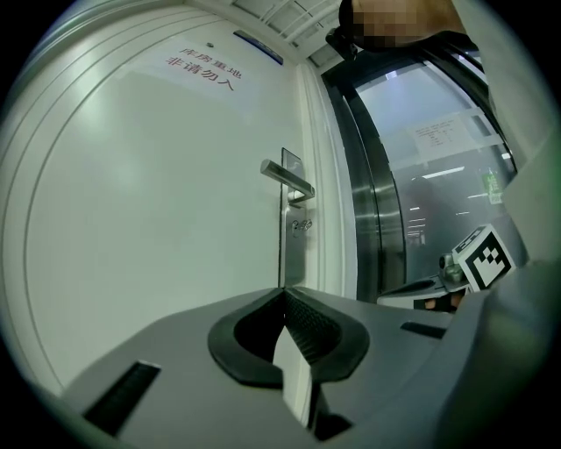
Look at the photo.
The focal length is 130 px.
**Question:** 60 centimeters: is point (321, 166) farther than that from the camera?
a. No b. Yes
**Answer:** a

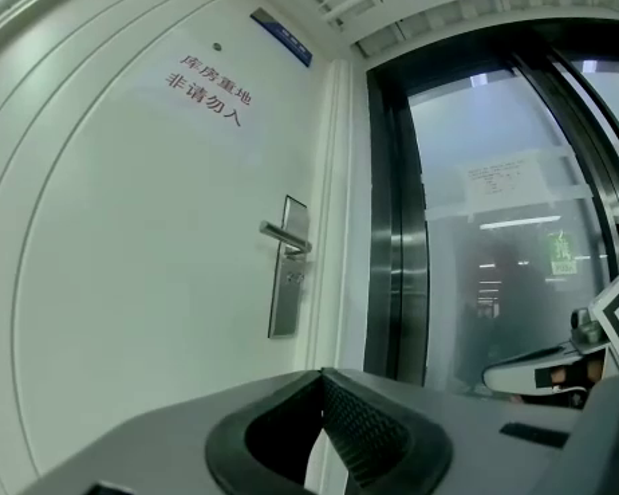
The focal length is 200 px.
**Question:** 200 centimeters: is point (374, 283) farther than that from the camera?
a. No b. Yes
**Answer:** a

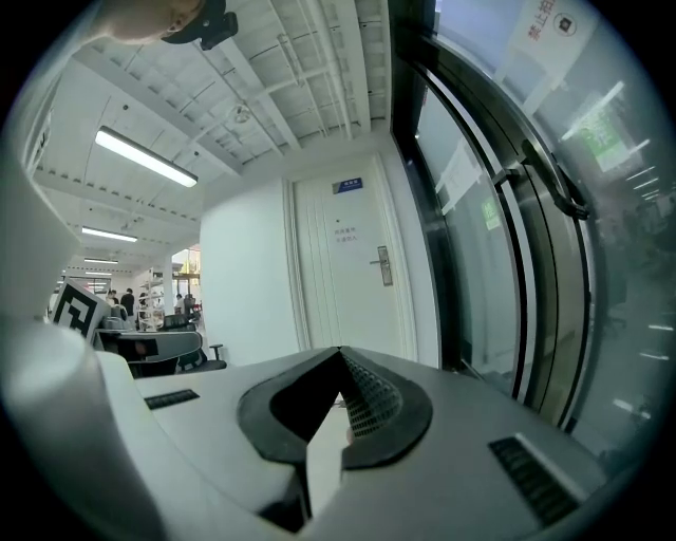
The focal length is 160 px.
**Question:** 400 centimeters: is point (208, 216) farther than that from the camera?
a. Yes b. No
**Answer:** b

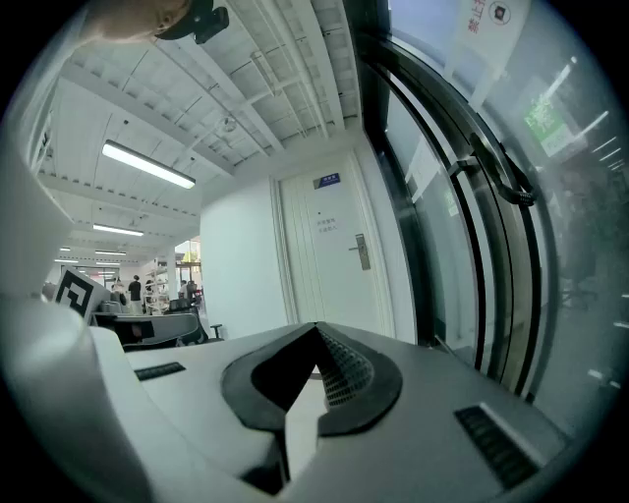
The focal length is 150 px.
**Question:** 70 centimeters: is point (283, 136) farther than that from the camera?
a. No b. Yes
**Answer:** b

